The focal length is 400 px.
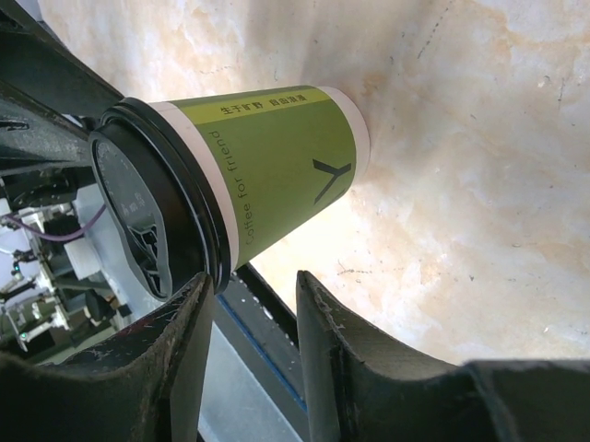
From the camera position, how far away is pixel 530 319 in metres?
0.183

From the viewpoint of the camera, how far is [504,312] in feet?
0.629

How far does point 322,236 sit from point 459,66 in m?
0.138

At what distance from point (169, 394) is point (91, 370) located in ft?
0.053

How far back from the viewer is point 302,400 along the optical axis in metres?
0.388

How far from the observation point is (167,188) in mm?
135

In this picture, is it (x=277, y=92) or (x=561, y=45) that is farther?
(x=277, y=92)

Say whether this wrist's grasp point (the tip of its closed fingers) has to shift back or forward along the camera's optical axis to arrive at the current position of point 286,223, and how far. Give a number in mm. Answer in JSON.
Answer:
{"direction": "forward", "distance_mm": 23}

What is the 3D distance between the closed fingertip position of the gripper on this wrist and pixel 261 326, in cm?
26.3

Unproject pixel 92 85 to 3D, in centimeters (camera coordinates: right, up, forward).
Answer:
(-10.5, 7.1, 19.9)

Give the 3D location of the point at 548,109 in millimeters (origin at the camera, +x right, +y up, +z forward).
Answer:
(90, 40, 148)

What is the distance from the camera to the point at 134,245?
16.9 cm

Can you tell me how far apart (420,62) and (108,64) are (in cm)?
40.0

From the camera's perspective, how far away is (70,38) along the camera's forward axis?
0.516 meters

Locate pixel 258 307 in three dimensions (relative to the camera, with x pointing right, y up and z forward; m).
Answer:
(-0.036, -0.083, 0.383)

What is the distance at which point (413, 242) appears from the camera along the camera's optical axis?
0.709 feet

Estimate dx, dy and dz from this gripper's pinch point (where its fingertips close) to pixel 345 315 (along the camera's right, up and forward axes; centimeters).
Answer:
(2.8, -0.2, -4.6)

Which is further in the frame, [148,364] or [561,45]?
[561,45]

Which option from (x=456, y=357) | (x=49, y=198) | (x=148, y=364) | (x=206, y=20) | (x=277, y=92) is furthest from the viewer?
(x=49, y=198)

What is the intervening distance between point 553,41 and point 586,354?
0.124 metres

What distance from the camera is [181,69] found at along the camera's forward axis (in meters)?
0.327

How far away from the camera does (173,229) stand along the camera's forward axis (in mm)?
135

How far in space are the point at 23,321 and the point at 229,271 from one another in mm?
3823

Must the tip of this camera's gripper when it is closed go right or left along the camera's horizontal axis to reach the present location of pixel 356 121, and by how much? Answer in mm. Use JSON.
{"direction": "right", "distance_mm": 45}

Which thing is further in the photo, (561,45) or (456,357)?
(456,357)

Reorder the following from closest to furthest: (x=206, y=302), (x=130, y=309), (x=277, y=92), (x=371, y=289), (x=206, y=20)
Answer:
(x=206, y=302) → (x=277, y=92) → (x=371, y=289) → (x=206, y=20) → (x=130, y=309)

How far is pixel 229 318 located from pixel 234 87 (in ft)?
0.854
